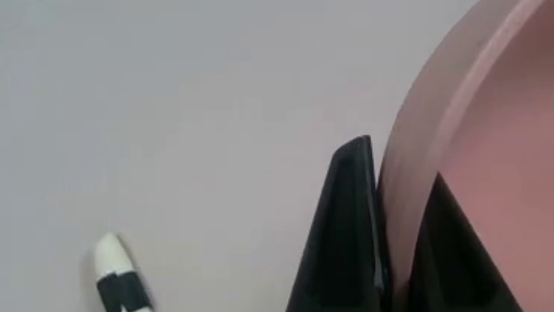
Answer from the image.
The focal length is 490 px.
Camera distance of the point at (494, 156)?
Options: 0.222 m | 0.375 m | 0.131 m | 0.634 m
0.131 m

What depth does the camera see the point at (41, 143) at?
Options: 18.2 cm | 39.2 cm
39.2 cm

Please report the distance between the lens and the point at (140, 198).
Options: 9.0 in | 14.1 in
14.1 in

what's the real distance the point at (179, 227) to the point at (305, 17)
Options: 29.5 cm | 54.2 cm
29.5 cm

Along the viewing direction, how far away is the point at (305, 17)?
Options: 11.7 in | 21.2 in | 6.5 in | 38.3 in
21.2 in

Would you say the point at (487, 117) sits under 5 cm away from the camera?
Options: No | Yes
No

